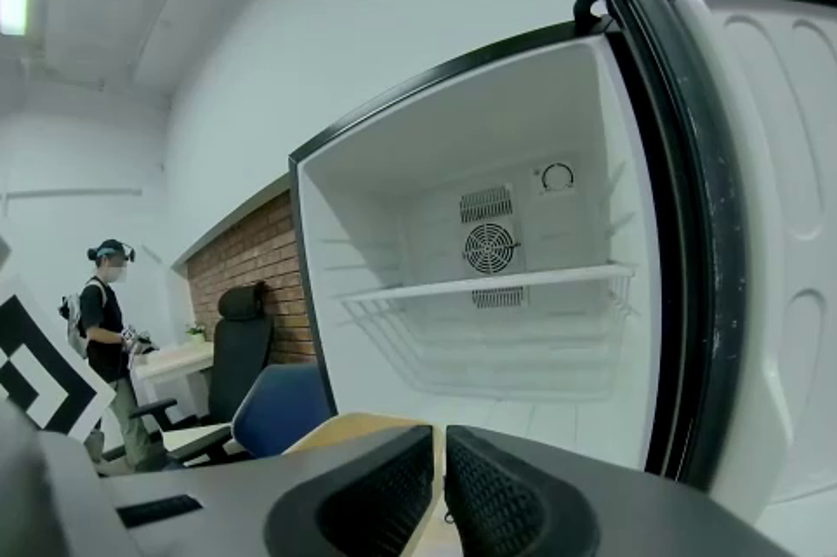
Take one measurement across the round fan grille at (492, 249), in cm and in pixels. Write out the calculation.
Actual size: about 8.2 cm
Opposite edges: (464, 249), (513, 249)
Size in the image = 513 - 464 = 49 px
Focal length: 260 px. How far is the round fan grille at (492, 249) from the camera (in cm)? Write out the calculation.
Depth = focal length * actual size / size in the image = 260 * 8.2 / 49 = 43.5 cm
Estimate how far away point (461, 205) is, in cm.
44.4
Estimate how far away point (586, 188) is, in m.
0.343
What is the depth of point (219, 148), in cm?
100.9
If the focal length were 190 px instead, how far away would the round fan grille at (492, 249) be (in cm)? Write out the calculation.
Depth = focal length * actual size / size in the image = 190 * 8.2 / 49 = 31.8 cm
